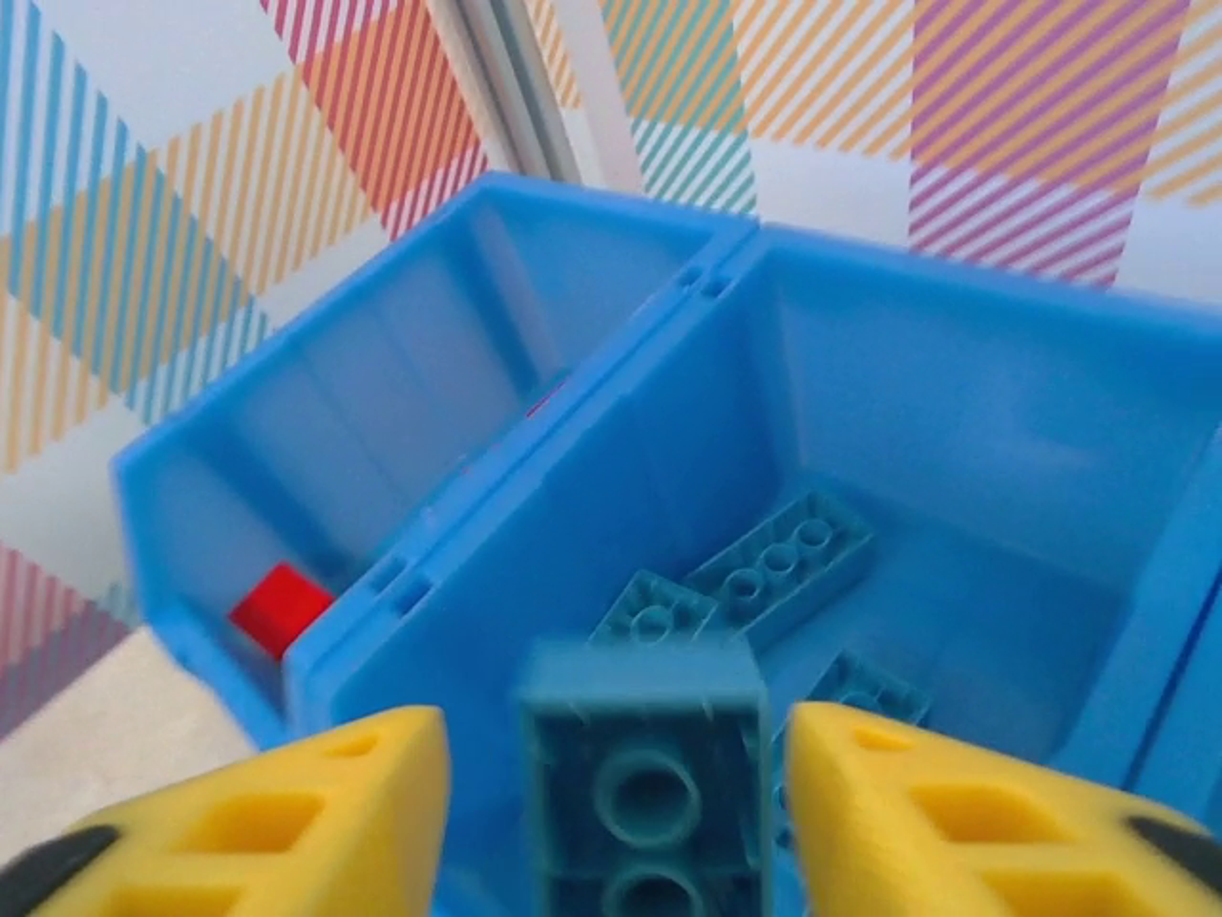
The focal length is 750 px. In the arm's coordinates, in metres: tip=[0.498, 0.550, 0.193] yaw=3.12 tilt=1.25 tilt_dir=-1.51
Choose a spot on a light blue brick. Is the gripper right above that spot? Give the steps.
Light blue brick: pixel (646, 793)
Going straight down, the gripper lands at: (614, 744)
Offset right in the image ≈ 0.003 m
Offset up in the image ≈ -0.004 m
Image right, in the arm's axes = (cos(yaw), sin(yaw)) = (cos(3.12), sin(3.12)) = (-1.000, 0.022)
Image up, in the arm's axes = (-sin(yaw), cos(yaw)) = (-0.022, -1.000)
Move = offset right × image right + offset up × image up = 0.003 × (-1.000, 0.022) + (-0.004) × (-0.022, -1.000) = (-0.003, 0.004) m
Goal = tip + move = (0.498, 0.550) + (-0.003, 0.004) = (0.495, 0.554) m
Distance to move = √((-0.003)² + 0.004²) = 0.005 m
Lined up (within 0.02 m)? 0.005 < 0.02, so yes
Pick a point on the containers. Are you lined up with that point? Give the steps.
Containers: pixel (478, 344)
Going straight down, the gripper lands at: (614, 744)
Offset right in the image ≈ -0.092 m
Offset up in the image ≈ 0.259 m
Image right, in the arm's axes = (cos(yaw), sin(yaw)) = (cos(3.12), sin(3.12)) = (-1.000, 0.022)
Image up, in the arm's axes = (-sin(yaw), cos(yaw)) = (-0.022, -1.000)
Move = offset right × image right + offset up × image up = -0.092 × (-1.000, 0.022) + 0.259 × (-0.022, -1.000) = (0.086, -0.261) m
Goal = tip + move = (0.498, 0.550) + (0.086, -0.261) = (0.584, 0.289) m
Distance to move = √(0.086² + (-0.261)²) = 0.275 m
Lined up (within 0.02 m)? 0.275 ≥ 0.02, so no
